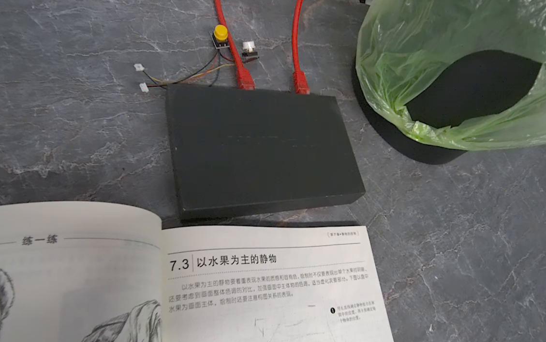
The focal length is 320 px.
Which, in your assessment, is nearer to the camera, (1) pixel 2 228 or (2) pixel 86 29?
(1) pixel 2 228

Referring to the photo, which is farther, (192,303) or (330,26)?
(330,26)

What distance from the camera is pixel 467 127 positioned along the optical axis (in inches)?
11.61

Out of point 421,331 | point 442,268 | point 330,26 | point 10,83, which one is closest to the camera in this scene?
point 10,83

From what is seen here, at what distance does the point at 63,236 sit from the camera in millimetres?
184

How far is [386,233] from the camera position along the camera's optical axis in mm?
310

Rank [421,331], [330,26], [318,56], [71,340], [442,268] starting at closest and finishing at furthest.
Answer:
[71,340] < [421,331] < [442,268] < [318,56] < [330,26]

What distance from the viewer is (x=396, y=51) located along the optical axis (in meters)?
0.262

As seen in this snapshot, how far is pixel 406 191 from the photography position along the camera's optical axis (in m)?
0.346

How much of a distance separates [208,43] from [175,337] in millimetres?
253

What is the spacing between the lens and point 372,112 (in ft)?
1.203

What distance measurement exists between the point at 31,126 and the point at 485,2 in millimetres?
312

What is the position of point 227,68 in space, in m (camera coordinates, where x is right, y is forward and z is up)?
(-0.042, 0.329, 0.093)

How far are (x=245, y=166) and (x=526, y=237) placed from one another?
373mm

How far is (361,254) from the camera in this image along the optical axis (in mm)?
278

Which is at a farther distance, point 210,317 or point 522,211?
point 522,211

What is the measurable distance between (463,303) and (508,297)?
0.071 meters

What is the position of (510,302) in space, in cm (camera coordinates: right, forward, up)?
(26.0, 32.8, -13.4)

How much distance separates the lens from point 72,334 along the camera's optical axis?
164 mm

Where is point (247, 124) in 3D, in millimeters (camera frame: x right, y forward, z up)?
(-20, 276, 35)

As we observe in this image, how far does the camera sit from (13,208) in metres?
0.185

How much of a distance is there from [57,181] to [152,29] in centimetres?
15.9

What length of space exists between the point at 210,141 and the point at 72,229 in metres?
0.108
